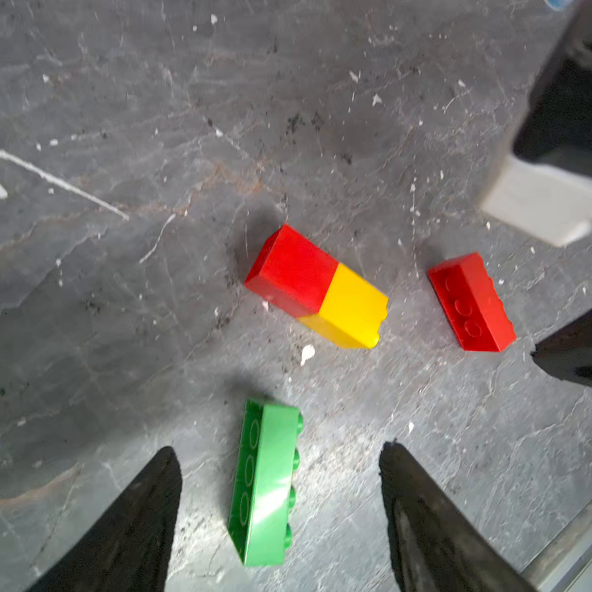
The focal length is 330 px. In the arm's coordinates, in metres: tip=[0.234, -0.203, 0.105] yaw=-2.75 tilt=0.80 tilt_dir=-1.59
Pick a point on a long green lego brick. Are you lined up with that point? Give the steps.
Long green lego brick: pixel (264, 494)
Spot straight below the gripper: (217, 424)
Gap right in the image ≈ 0.017 m
Gap up in the image ≈ -0.025 m
Image right, in the arm's axes = (cos(yaw), sin(yaw)) = (cos(-2.75), sin(-2.75)) = (-0.924, -0.382)
Image up, in the arm's axes = (-sin(yaw), cos(yaw)) = (0.382, -0.924)
Move = gap right * image right + gap up * image up = 0.017 * (-0.924, -0.382) + (-0.025) * (0.382, -0.924) = (-0.025, 0.017) m
New position = tip + move = (0.234, -0.203) + (-0.025, 0.017) = (0.209, -0.186) m
Length of the move = sqrt((-0.025)^2 + 0.017^2) = 0.030 m
Lined up (within 0.02 m)? 0.030 >= 0.02, so no
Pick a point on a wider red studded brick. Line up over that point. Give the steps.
Wider red studded brick: pixel (462, 282)
Spot straight below the gripper: (217, 424)
Gap right in the image ≈ 0.166 m
Gap up in the image ≈ 0.083 m
Image right, in the arm's axes = (cos(yaw), sin(yaw)) = (cos(-2.75), sin(-2.75)) = (-0.924, -0.382)
Image up, in the arm's axes = (-sin(yaw), cos(yaw)) = (0.382, -0.924)
Move = gap right * image right + gap up * image up = 0.166 * (-0.924, -0.382) + 0.083 * (0.382, -0.924) = (-0.122, -0.140) m
New position = tip + move = (0.234, -0.203) + (-0.122, -0.140) = (0.112, -0.343) m
Length of the move = sqrt((-0.122)^2 + (-0.140)^2) = 0.186 m
Lined up before the move (within 0.02 m)? 0.186 >= 0.02, so no
